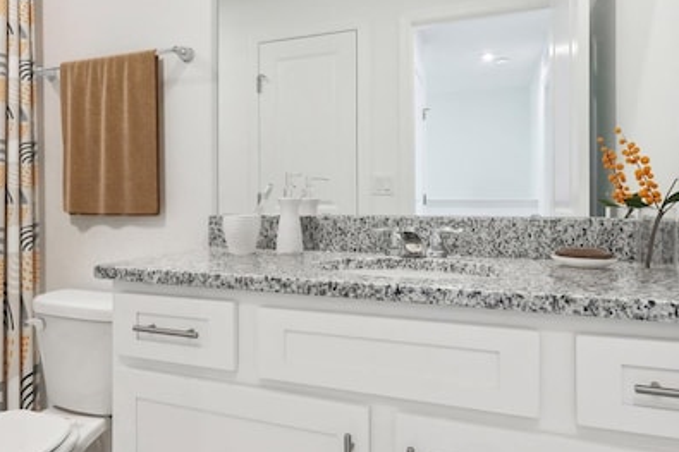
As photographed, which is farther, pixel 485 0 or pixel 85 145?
pixel 85 145

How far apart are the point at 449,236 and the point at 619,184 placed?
412 mm

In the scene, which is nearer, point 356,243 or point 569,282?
point 569,282

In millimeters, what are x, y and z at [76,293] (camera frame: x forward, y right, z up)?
(1809, -895, -228)

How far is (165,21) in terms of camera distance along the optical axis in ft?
6.12

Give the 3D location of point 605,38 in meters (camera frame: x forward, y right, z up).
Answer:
(1.48, 0.65, 0.47)

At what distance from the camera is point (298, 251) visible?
1.59m

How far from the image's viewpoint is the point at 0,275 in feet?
5.99

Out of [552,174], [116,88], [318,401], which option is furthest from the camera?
[116,88]

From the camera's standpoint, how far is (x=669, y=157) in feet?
4.65

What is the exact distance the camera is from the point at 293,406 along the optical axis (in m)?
1.10

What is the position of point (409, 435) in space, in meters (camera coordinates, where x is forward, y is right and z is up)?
(1.03, 0.12, -0.37)

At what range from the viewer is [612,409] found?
926 millimetres

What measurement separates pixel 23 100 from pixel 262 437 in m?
1.52

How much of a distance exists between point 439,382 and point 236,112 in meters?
1.13

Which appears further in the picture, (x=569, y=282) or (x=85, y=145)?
(x=85, y=145)

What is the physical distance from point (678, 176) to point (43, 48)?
2117mm

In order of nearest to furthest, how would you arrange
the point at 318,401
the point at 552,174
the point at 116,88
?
1. the point at 318,401
2. the point at 552,174
3. the point at 116,88

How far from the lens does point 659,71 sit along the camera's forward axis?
1.42 m

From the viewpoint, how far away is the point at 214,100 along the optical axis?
5.95 ft

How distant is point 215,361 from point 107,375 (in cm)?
71

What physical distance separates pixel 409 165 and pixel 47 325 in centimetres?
123

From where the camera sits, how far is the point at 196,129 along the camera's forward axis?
6.05 feet
